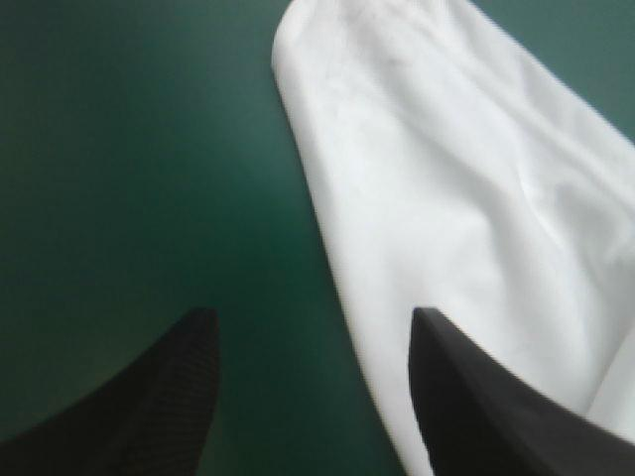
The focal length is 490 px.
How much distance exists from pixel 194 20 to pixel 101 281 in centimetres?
11.7

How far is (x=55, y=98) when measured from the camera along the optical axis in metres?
0.207

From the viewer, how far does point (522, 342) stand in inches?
8.15

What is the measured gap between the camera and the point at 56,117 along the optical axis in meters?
0.207

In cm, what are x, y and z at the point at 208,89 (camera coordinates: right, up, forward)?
(-4.4, 5.2, 20.7)

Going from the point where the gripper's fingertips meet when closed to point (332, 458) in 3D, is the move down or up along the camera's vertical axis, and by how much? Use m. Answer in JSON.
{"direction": "down", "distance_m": 0.073}

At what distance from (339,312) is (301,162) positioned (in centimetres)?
6.6

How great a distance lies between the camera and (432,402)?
102 mm

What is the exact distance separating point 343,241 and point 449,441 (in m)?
0.115

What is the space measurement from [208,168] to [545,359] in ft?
0.533

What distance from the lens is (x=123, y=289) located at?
0.210 meters

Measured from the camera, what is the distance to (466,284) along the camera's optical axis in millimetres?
207

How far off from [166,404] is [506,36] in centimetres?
19.2

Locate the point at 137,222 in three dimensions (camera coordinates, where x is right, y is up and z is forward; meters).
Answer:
(-0.075, -0.004, 0.209)

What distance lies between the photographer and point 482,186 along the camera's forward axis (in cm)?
20.3

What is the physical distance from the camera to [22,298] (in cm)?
20.9

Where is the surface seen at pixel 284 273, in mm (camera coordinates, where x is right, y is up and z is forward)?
(-13, -25, 209)

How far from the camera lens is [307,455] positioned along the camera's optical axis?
21.1 centimetres

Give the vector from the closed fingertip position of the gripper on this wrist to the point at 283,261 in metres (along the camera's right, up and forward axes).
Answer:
(-0.015, 0.011, 0.089)

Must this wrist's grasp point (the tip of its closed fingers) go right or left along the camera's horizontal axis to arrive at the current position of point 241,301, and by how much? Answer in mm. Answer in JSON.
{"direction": "left", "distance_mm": 32}

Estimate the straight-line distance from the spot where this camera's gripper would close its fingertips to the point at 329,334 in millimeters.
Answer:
92

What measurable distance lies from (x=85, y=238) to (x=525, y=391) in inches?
7.25
